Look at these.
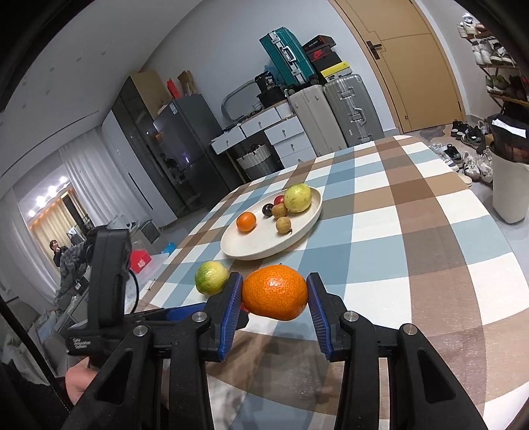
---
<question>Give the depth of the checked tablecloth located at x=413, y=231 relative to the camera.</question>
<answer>0.200 meters.</answer>
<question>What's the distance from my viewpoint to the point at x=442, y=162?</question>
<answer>0.266 meters.</answer>
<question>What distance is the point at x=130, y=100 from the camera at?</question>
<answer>1.938 meters.</answer>
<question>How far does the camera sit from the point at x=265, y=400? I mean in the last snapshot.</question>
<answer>0.128 meters.</answer>
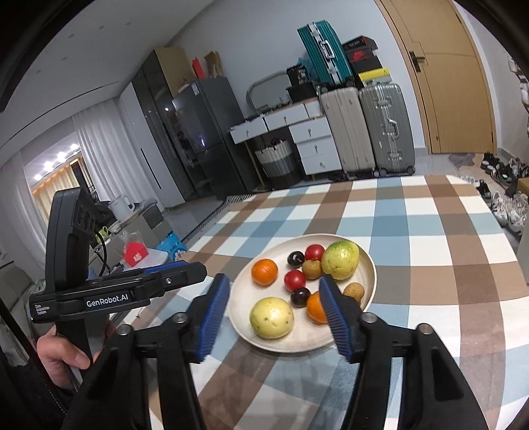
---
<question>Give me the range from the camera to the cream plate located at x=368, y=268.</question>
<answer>0.234 meters.</answer>
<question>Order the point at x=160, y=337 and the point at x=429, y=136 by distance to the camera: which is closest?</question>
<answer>The point at x=160, y=337.</answer>
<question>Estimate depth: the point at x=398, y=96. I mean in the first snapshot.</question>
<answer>1.468 meters.</answer>
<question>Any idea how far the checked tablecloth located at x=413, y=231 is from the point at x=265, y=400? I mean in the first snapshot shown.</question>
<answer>0.236 meters.</answer>
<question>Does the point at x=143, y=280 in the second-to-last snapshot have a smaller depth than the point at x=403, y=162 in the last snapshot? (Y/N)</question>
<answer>Y.</answer>
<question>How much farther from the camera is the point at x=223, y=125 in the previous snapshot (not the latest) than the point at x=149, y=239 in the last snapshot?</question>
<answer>1.032 meters.</answer>
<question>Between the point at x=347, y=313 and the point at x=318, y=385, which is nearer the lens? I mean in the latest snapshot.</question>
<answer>The point at x=347, y=313.</answer>
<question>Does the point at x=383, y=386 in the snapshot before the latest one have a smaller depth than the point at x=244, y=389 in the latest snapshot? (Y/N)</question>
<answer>Y.</answer>
